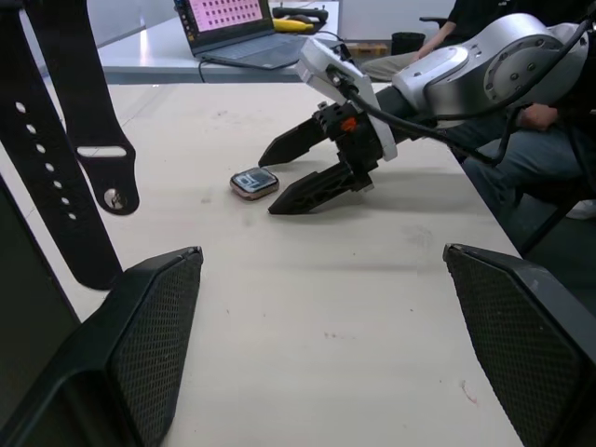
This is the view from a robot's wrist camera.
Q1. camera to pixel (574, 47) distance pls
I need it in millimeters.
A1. 263

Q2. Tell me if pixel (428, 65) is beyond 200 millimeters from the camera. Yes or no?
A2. Yes

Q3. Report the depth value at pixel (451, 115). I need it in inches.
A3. 11.7

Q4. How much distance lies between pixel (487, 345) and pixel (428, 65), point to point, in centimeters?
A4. 27.7

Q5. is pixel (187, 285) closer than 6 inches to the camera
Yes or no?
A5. Yes

